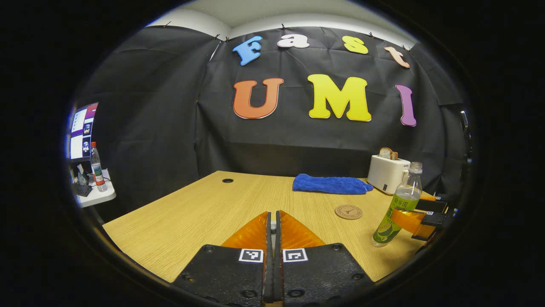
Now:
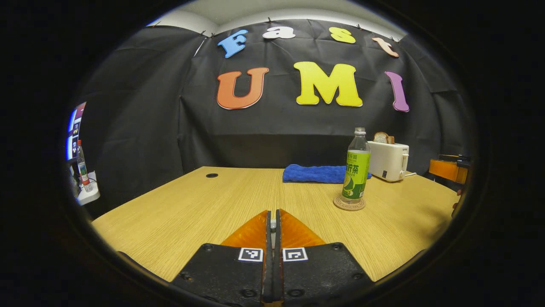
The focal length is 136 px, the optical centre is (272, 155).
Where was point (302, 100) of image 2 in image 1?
[314, 113]
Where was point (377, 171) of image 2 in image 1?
[378, 184]
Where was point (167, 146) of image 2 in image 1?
[184, 149]
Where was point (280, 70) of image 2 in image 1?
[294, 81]
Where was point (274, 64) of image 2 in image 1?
[289, 75]
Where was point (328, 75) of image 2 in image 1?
[340, 89]
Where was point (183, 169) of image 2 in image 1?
[199, 173]
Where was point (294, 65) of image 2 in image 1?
[308, 77]
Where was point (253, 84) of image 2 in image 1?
[269, 94]
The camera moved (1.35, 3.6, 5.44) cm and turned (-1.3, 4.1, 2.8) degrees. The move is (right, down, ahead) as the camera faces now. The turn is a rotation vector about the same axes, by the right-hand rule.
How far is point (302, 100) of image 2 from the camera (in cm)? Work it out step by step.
In image 1: (314, 113)
Lens distortion: too large to triangulate
Depth by eye ~ 61.7 cm
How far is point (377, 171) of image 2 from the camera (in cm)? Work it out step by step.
In image 1: (378, 184)
Lens distortion: too large to triangulate
Depth by eye ~ 43.9 cm
